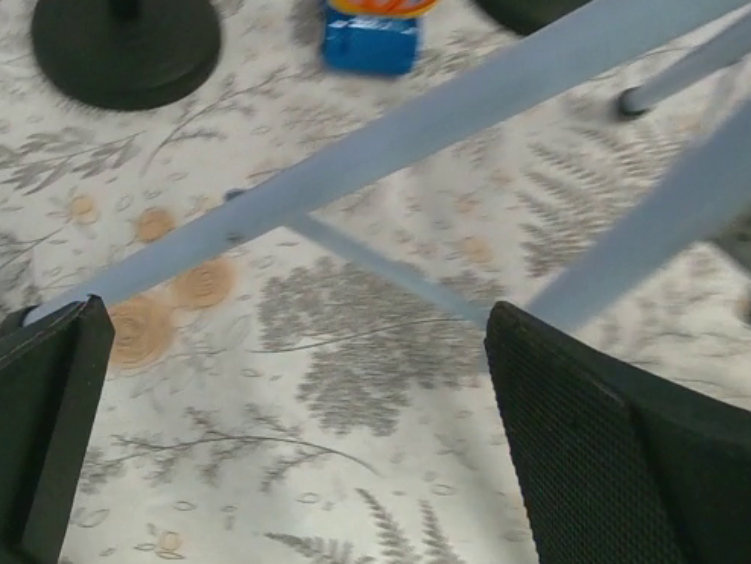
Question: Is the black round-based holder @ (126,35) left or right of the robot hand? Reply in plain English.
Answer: The side of the gripper that the black round-based holder @ (126,35) is on is the left.

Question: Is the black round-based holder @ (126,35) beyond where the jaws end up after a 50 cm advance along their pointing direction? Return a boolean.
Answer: False

